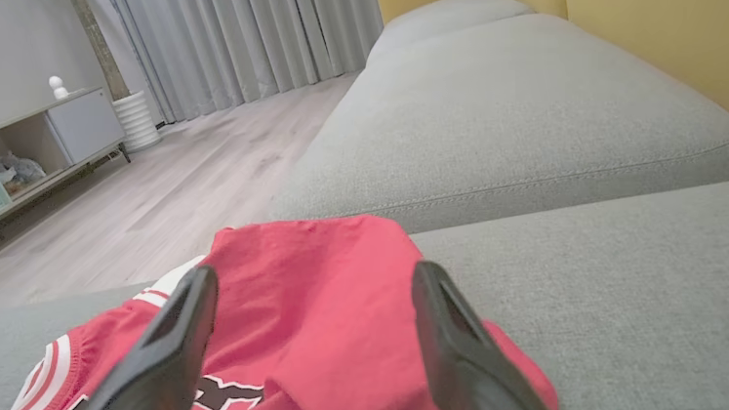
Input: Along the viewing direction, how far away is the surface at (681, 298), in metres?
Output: 0.24 m
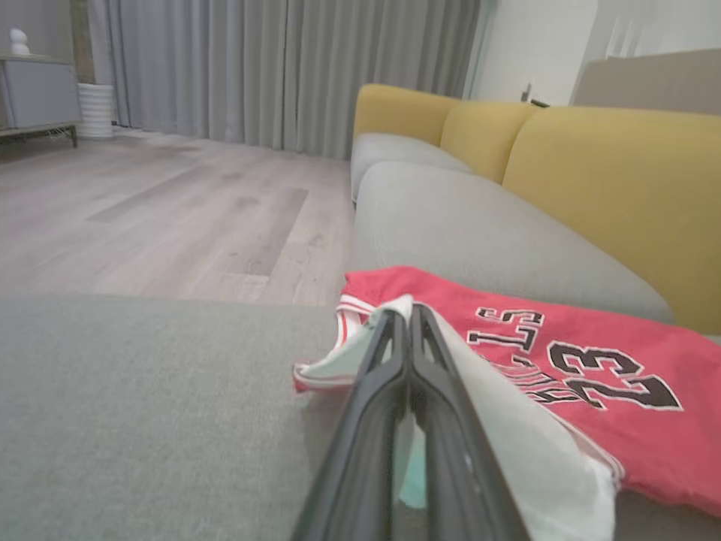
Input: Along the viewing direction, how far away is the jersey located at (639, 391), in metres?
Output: 0.25 m
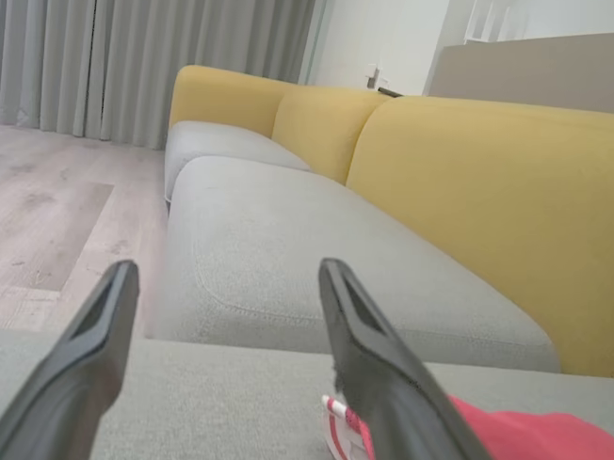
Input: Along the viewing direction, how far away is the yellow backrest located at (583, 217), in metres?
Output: 0.81 m
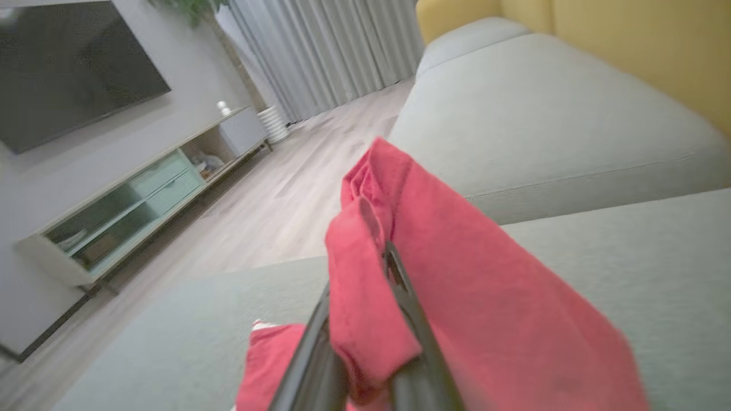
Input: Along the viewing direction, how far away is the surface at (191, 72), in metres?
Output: 2.57 m
